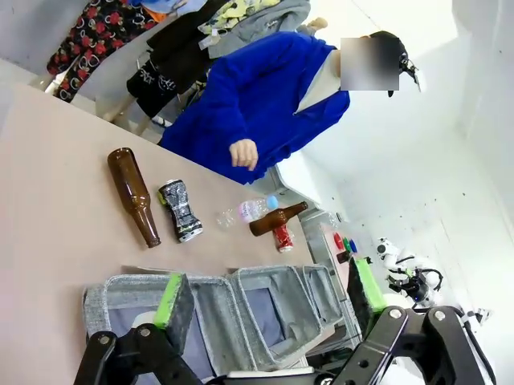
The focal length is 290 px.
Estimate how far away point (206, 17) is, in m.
1.242
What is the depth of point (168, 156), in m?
0.705
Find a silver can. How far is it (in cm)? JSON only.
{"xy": [181, 210], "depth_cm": 59.8}
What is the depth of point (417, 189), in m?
2.967
